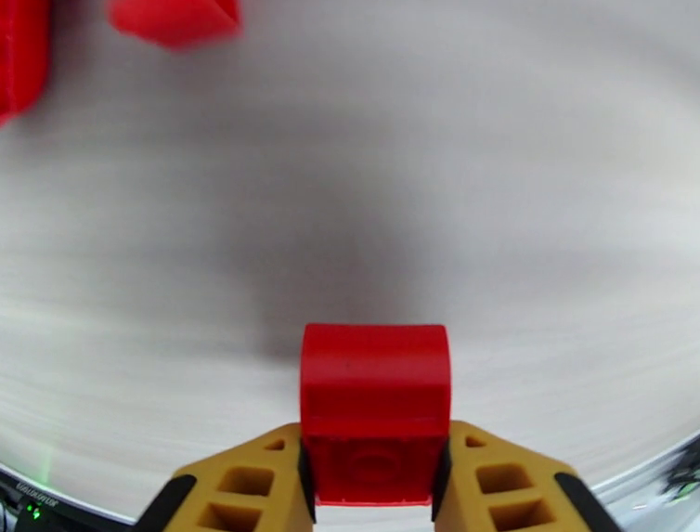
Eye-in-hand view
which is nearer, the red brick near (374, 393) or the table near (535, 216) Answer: The red brick.
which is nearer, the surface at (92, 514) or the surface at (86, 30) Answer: The surface at (86, 30).
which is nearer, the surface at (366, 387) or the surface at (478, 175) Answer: The surface at (366, 387).
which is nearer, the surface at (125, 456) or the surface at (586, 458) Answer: The surface at (125, 456).
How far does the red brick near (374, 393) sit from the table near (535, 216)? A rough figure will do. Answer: 75 mm.
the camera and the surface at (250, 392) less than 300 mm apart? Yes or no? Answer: Yes.
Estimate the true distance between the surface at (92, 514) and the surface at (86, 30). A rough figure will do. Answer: 240 mm.
